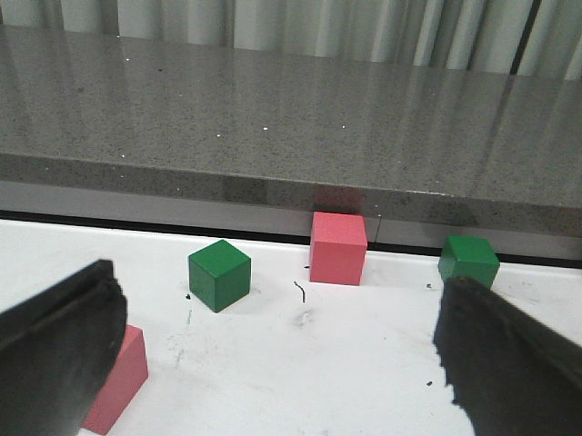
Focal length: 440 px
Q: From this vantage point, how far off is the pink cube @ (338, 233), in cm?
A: Around 50.2 centimeters.
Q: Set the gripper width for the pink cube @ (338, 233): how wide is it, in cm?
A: Close to 6.2 centimeters.
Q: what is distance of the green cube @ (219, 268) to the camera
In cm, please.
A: The depth is 45.4 centimeters.
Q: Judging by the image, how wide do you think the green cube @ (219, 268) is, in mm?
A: I'd say 74 millimeters.
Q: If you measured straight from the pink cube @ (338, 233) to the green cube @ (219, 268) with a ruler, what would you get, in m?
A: Close to 0.139 meters.
